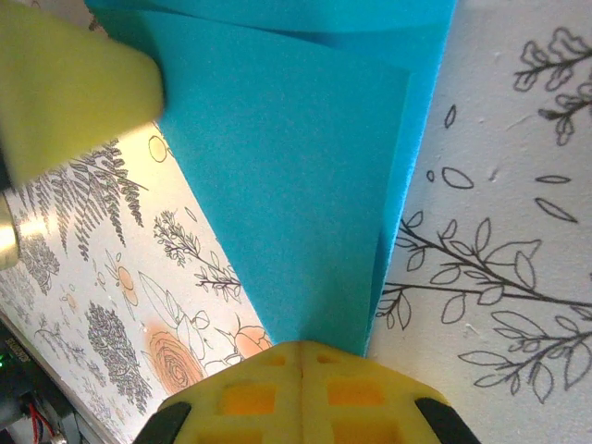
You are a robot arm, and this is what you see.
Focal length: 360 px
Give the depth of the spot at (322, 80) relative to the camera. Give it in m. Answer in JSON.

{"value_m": 0.066}

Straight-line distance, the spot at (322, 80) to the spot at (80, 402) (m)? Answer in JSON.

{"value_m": 0.307}

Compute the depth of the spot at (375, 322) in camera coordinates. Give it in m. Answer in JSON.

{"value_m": 0.077}

